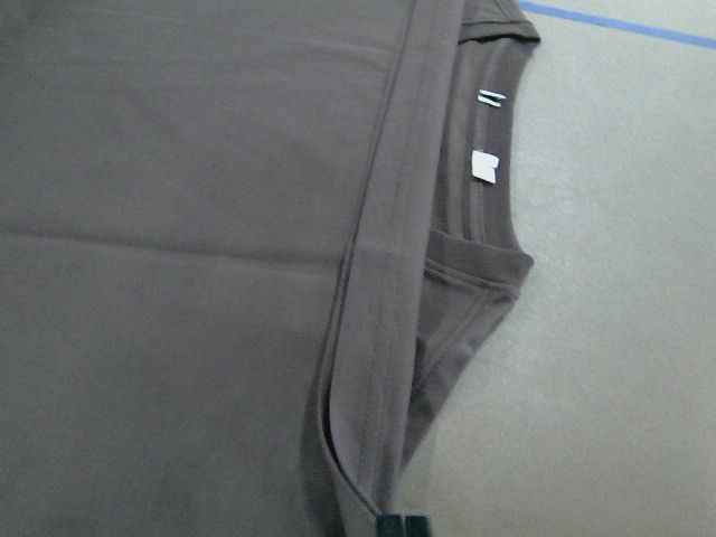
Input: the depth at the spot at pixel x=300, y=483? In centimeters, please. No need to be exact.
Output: 18 centimeters.
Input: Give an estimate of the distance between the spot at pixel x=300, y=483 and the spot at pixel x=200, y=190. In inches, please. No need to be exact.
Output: 6 inches.
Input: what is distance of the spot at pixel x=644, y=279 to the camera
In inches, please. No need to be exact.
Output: 9 inches.
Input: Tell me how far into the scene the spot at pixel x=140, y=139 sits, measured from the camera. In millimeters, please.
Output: 265 millimeters.
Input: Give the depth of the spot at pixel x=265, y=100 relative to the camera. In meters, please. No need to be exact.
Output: 0.29 meters.
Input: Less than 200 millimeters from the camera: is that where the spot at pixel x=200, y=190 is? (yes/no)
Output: No.
